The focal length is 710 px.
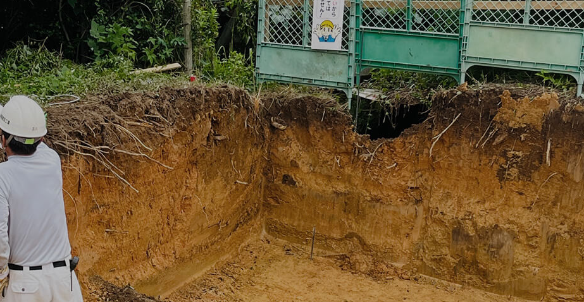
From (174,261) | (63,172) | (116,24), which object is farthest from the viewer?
(116,24)

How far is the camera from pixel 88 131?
6.17 meters

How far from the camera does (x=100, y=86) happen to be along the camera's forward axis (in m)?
7.30

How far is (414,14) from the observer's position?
27.2 ft

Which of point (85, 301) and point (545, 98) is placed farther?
point (545, 98)

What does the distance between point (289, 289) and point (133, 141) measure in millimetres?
2428

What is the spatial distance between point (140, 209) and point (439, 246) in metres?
3.42

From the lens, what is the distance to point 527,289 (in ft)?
26.7

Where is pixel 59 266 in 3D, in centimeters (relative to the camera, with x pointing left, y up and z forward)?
(137, -69, 408)

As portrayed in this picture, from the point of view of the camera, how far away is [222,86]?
8.11m

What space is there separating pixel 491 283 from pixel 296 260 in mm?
2093

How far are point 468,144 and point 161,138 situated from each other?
3.30m

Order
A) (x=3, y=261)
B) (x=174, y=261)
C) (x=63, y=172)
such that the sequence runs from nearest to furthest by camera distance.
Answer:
(x=3, y=261), (x=63, y=172), (x=174, y=261)

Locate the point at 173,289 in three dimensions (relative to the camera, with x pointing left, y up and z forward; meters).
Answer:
(1.24, -1.47, 7.46)

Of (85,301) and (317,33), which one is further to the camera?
(317,33)

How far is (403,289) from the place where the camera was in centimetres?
811

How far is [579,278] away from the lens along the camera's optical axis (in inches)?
314

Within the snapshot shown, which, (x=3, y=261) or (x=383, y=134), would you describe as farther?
(x=383, y=134)

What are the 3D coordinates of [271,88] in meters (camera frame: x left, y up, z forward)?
(0.26, 0.76, 8.71)

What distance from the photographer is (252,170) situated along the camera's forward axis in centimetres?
859

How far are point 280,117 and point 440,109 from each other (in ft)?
5.83

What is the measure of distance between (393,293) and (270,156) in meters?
2.11

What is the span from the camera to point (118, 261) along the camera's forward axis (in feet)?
21.8
